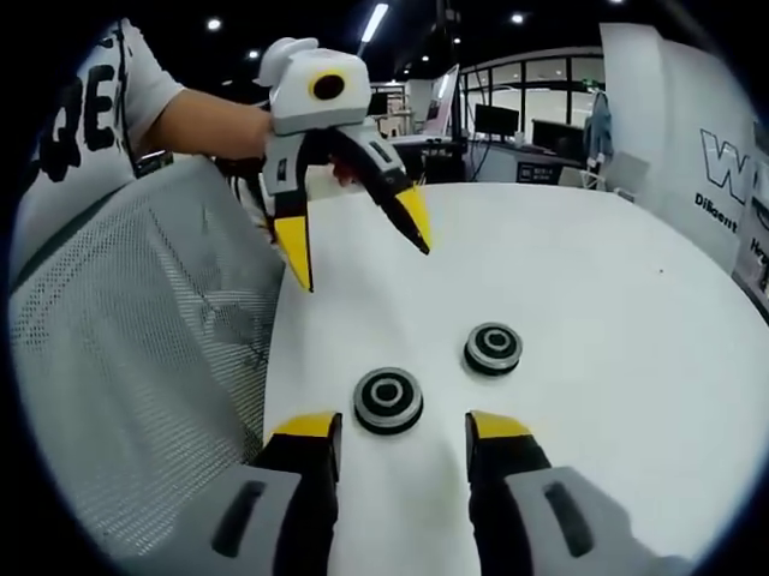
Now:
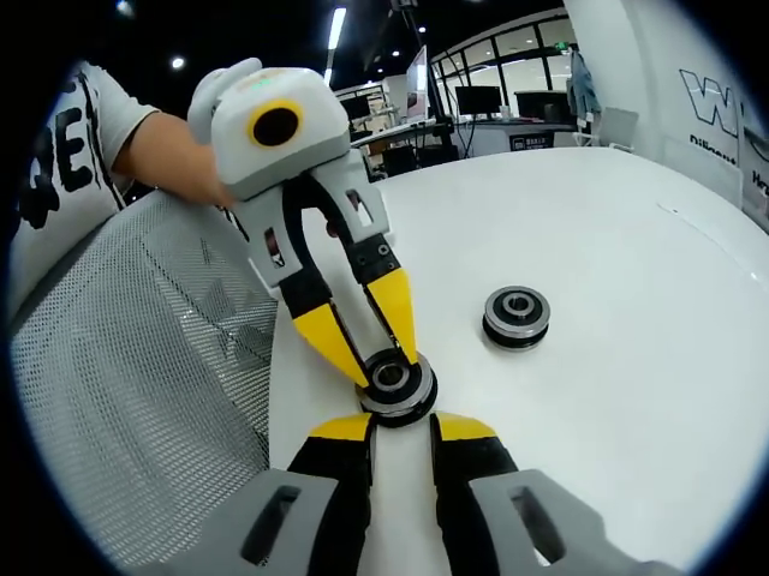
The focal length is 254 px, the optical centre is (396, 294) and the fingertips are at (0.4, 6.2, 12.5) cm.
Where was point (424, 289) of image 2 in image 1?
[417, 309]
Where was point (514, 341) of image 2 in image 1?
[488, 370]
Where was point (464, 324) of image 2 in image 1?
[448, 347]
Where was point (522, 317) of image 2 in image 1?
[498, 351]
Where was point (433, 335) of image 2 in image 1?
[420, 353]
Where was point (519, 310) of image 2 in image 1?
[497, 345]
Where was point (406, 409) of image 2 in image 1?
[394, 422]
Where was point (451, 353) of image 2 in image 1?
[433, 371]
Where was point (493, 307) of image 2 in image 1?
[475, 338]
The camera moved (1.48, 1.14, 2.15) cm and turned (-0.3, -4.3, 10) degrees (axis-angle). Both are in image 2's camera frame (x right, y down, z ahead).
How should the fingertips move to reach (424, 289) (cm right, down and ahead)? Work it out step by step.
Match in image 1: (417, 309)
Lens distortion: small
Corrected for the turn = (417, 309) rotated by (0.3, 4.3, -10) degrees = (438, 302)
Shift in x = 438 − 424 = 14 px
Pixels from centre = 438 − 396 = 42 px
Depth = (focal length × move right − pixels from centre × move ahead) ÷ shift = (254 × 1.48 − 42 × 2.15) ÷ 14 = (375.92 − 90.3) ÷ 14 = 285.62 ÷ 14 = 20.4 cm
Right of the camera = (x − centre x) × depth ÷ focal length = (424 − 396) × 20.4 ÷ 254 = 2.2 cm
Down from the camera = (y − centre y) × depth ÷ focal length = (289 − 294) × 20.4 ÷ 254 = -0.4 cm
Offset = (right, down, depth) − fingertips = (2.2, -0.4, 20.4) − (0.4, 6.2, 12.5) = (1.8, -6.6, 7.9) cm
Between the fingers? no
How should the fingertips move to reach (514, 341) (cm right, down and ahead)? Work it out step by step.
Match in image 1: (488, 370)
Lens distortion: too large to triangulate
Estimated depth ≈ 13.1 cm
Right of the camera ≈ 6.7 cm
Down from the camera ≈ 2.7 cm
Offset = (right, down, depth) − fingertips = (6.7, 2.7, 13.1) − (0.4, 6.2, 12.5) = (6.3, -3.5, 0.6) cm
Between the fingers? no
